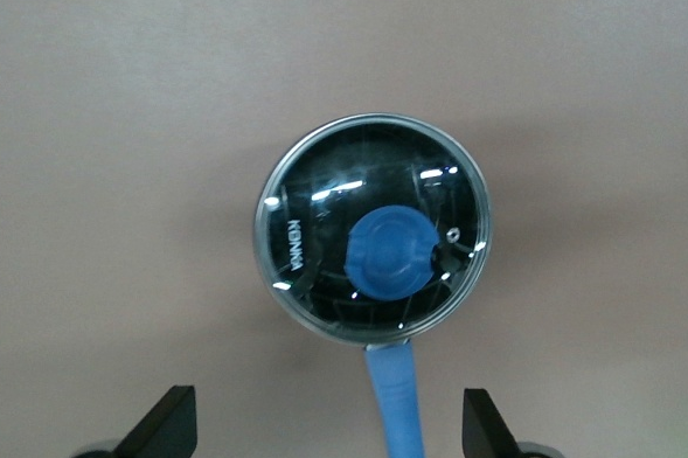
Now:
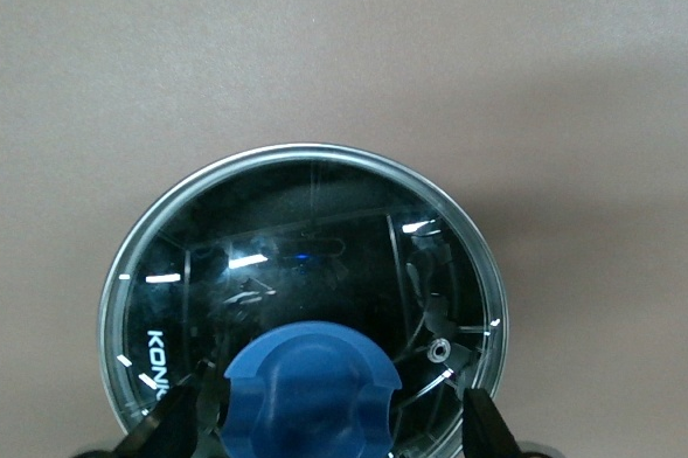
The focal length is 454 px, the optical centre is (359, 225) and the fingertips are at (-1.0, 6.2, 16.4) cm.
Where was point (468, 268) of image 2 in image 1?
[467, 192]
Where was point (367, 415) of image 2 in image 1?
[421, 252]
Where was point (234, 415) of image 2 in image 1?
[353, 254]
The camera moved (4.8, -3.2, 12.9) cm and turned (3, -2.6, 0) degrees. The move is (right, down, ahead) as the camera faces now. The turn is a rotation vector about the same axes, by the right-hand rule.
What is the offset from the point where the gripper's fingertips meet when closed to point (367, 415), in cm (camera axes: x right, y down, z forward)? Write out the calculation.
Match in image 1: (421, 252)
Lens distortion: small
Corrected for the turn = (421, 252) rotated by (-3, 2.6, 0) degrees = (442, 276)
Shift in y = 276 - 415 = -139 px
Pixels from centre = 276 - 225 = 51 px
Depth = (focal length · move down - pixels from centre · move ahead) / shift = (454 · (-3.2) - 51 · 12.9) / (-139) = (-1452.8 - 657.9) / (-139) = -2110.7 / (-139) = 15.2 cm
Right of the camera = (x - centre x) · depth / focal length = (367 - 359) · 15.2 / 454 = 0.3 cm
Down from the camera = (y - centre y) · depth / focal length = (415 - 225) · 15.2 / 454 = 6.4 cm
Offset = (right, down, depth) - fingertips = (0.3, 6.4, 15.2) - (-1.0, 6.2, 16.4) = (1.3, 0.2, -1.2) cm
Would closing now pinch that exact spot? yes
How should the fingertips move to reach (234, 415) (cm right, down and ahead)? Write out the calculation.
Match in image 1: (353, 254)
Lens distortion: small
Corrected for the turn = (353, 254) rotated by (-3, 2.6, 0) degrees = (374, 278)
Shift in x = 374 - 234 = 140 px
Pixels from centre = 374 - 359 = 15 px
Depth = (focal length · move right - pixels from centre · move ahead) / shift = (454 · 4.8 - 15 · 12.9) / 140 = (2179.2 - 193.5) / 140 = 1985.7 / 140 = 14.2 cm
Right of the camera = (x - centre x) · depth / focal length = (234 - 359) · 14.2 / 454 = -3.9 cm
Down from the camera = (y - centre y) · depth / focal length = (415 - 225) · 14.2 / 454 = 5.9 cm
Offset = (right, down, depth) - fingertips = (-3.9, 5.9, 14.2) - (-1.0, 6.2, 16.4) = (-2.9, -0.3, -2.2) cm
Would closing now pinch that exact spot? maybe
